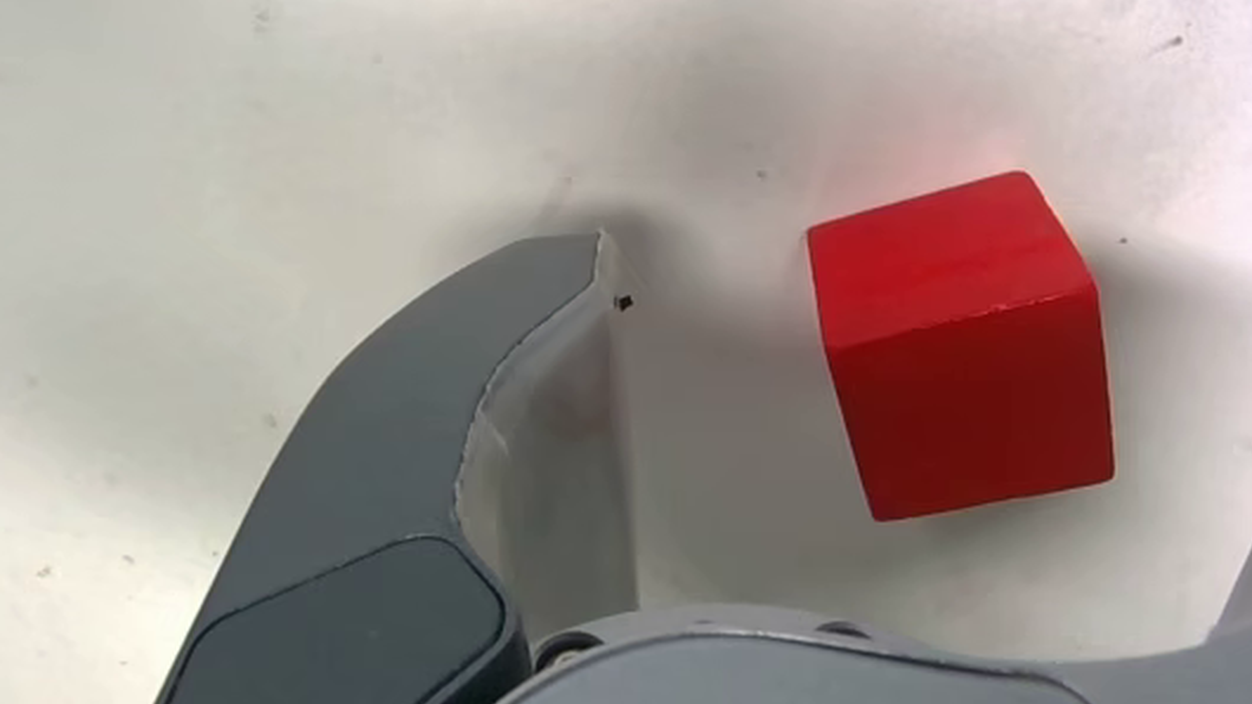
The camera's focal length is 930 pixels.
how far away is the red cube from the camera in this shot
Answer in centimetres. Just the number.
14.1

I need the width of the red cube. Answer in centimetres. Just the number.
3.9

